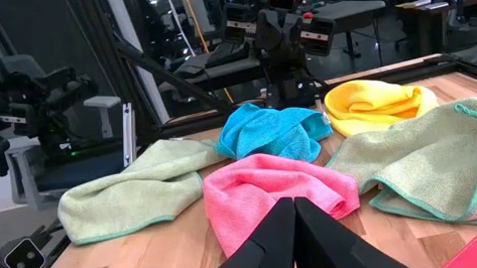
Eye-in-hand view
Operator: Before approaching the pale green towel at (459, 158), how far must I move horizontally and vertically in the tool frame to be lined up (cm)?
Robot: 21.4 to the right; 7.9 down
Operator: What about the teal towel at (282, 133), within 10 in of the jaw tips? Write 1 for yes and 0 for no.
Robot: 0
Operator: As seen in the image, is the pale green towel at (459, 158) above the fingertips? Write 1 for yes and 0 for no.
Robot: 1
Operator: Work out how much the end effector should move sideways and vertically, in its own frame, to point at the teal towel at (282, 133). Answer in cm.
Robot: 1.8 to the right; 9.6 down
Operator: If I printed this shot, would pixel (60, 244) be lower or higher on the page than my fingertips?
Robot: lower
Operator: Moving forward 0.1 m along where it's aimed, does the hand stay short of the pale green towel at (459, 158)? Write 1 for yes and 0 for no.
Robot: 1
